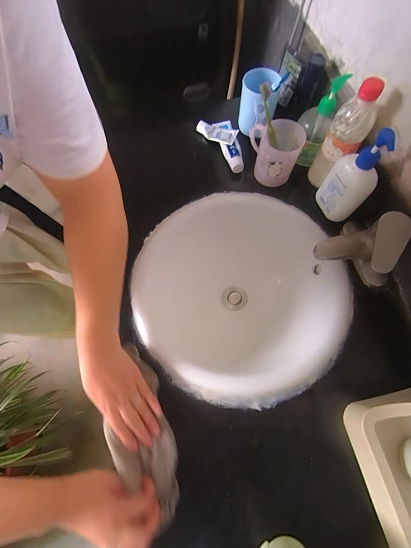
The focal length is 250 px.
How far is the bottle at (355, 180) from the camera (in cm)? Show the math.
Edges: (395, 133), (321, 212)
Actual size: about 19.4 cm
Apparent size = sqrt((395 - 321)^2 + (212 - 133)^2) = 108 px
Depth = focal length * actual size / apparent size = 250 * 19.4 / 108 = 44.9 cm
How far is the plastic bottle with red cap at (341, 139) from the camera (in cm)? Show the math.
Edges: (381, 78), (312, 185)
Actual size: about 24.0 cm
Apparent size = sqrt((381 - 312)^2 + (185 - 78)^2) = 127 px
Depth = focal length * actual size / apparent size = 250 * 24.0 / 127 = 47.2 cm
